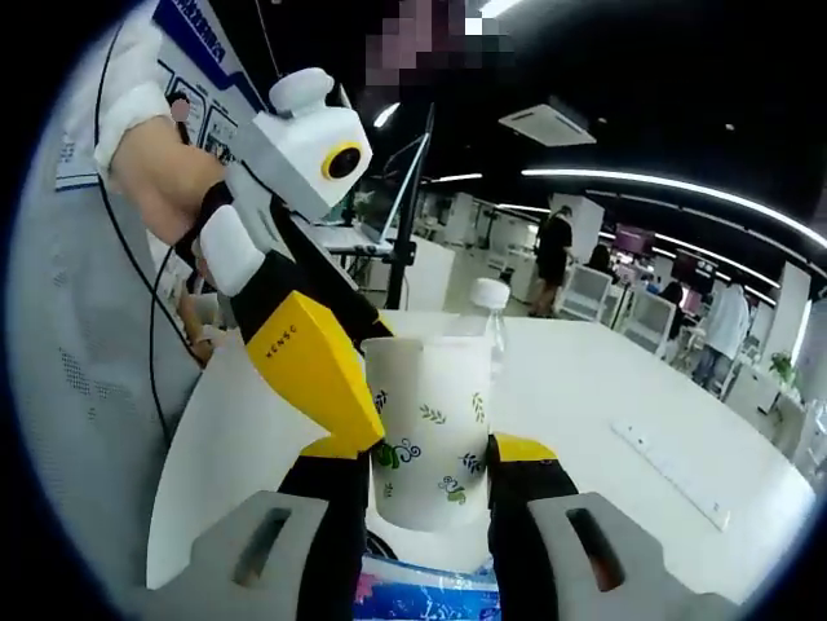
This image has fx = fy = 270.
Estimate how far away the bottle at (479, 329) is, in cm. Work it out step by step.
True span ≈ 5.1 cm
Endpoints: (449, 327), (504, 331)
Span in the image = √((504 − 449)² + (331 − 327)²) = 55 px
Depth = focal length × true span / span in the image = 270 × 5.1 / 55 = 25.0 cm
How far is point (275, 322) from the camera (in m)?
0.068
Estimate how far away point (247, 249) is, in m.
0.073
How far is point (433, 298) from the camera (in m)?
2.171
